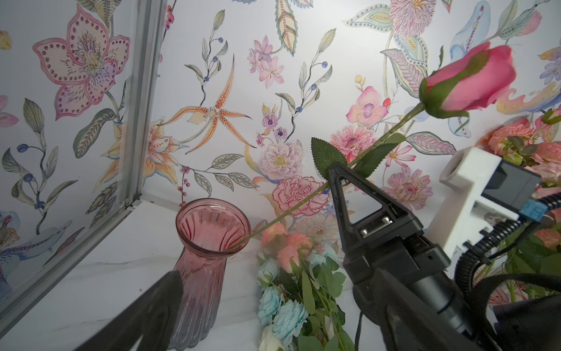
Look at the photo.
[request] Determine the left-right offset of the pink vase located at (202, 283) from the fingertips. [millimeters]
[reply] left by 105
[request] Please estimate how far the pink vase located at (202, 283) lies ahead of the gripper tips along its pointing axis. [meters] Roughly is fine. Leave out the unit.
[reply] 0.12
